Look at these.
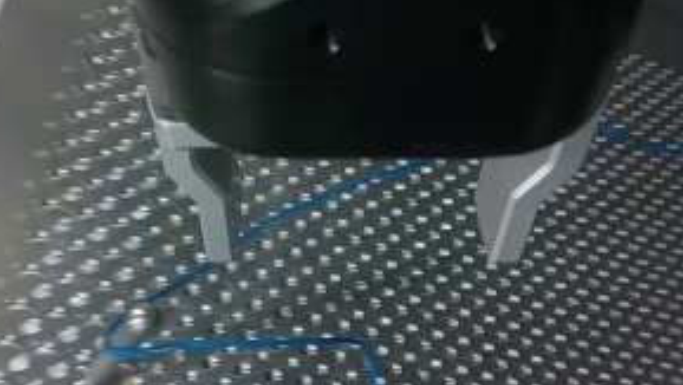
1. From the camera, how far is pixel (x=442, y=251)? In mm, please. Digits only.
510
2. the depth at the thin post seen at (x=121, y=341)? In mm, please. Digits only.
386
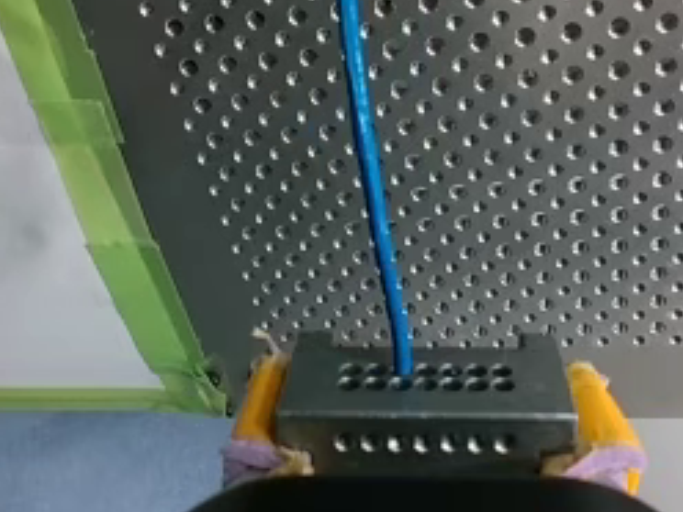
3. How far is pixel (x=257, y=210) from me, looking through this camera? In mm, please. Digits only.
455
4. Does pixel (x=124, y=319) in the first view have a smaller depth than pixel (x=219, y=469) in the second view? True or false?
true
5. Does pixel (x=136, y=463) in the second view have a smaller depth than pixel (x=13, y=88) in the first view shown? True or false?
false
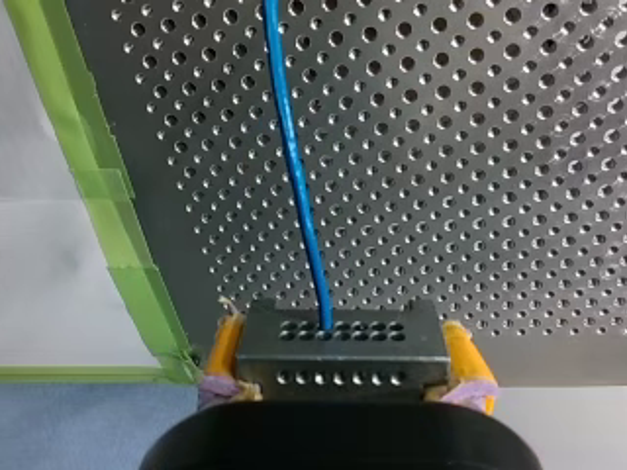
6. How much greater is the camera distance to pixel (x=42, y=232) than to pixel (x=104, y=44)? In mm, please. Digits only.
110
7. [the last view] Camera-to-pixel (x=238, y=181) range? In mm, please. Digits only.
424
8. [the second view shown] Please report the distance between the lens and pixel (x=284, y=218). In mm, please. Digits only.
455
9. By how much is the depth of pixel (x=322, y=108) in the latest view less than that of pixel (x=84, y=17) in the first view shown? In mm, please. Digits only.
75
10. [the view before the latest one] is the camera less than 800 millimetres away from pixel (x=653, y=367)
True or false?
true
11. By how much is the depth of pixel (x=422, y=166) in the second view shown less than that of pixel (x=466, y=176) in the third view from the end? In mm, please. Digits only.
123
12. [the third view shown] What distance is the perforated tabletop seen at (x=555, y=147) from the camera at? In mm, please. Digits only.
371
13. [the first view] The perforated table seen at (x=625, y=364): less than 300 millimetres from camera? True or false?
false
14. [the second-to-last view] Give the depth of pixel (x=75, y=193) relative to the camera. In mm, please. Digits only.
473
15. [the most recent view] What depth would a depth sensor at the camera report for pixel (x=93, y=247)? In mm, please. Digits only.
486
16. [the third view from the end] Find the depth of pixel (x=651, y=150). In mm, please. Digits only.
635
